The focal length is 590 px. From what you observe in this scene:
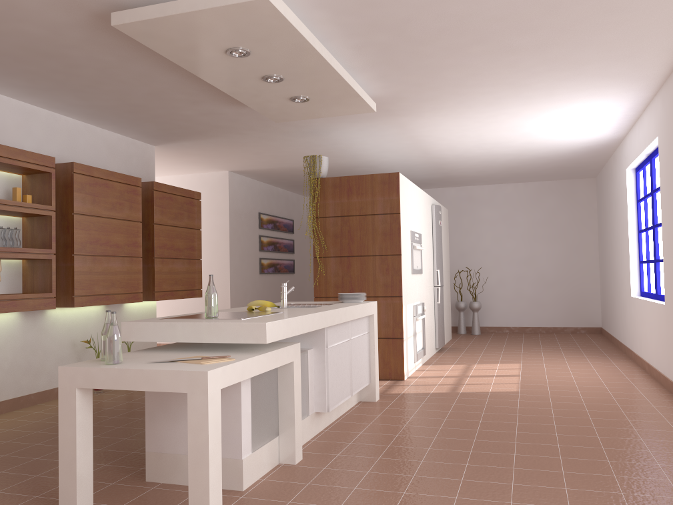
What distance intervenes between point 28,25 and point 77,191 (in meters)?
1.74

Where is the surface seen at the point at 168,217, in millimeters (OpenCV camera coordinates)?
(-1748, -368, 6156)

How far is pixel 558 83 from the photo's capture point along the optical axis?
4.70 metres

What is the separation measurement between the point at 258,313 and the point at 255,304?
30 centimetres

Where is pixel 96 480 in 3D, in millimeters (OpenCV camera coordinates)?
(-1219, 1158, 3002)

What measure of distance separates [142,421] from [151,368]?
6.65ft

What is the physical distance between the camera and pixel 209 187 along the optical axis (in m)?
8.29

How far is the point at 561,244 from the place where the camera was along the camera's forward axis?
965 centimetres

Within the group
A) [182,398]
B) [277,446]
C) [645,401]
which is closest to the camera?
[182,398]

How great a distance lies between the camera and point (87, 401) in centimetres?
261

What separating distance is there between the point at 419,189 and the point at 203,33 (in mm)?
3924

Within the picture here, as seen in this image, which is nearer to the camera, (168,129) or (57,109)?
(57,109)

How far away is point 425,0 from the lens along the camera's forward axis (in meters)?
3.21

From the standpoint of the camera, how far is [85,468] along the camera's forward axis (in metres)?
2.58

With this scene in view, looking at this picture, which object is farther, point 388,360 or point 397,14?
point 388,360

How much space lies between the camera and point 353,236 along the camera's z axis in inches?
230

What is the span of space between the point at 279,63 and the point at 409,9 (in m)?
0.89

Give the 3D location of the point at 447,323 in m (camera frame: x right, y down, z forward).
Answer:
(1.63, 1.05, 8.69)

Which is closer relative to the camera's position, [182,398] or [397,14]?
[182,398]

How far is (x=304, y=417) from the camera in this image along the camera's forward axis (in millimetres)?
3591

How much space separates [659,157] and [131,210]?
4717mm

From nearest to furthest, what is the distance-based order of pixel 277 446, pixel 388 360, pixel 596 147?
pixel 277 446
pixel 388 360
pixel 596 147

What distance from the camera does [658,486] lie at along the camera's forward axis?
275cm
